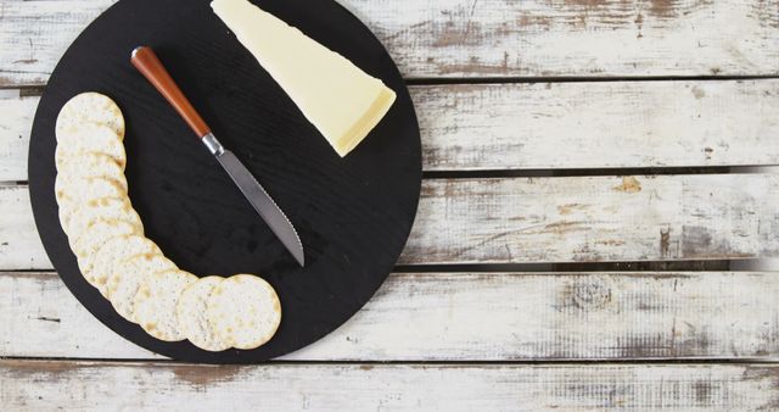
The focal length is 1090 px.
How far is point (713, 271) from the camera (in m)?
0.907
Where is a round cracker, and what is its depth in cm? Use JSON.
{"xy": [113, 259], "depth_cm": 86.0}
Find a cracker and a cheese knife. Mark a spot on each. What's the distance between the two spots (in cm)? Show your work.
Cracker: pixel (99, 215), depth: about 86.5 cm
Cheese knife: pixel (218, 151), depth: about 86.3 cm
Offset in the image plane: about 10.7 cm
Depth offset = 86.5 - 86.3 = 0.2 cm
Distance = sqrt(offset in the image plane^2 + depth offset^2) = sqrt(10.7^2 + 0.2^2) = 10.7 cm
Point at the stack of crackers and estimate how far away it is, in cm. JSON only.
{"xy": [138, 254], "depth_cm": 86.2}
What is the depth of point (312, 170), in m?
0.876
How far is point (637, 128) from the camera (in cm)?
89.9
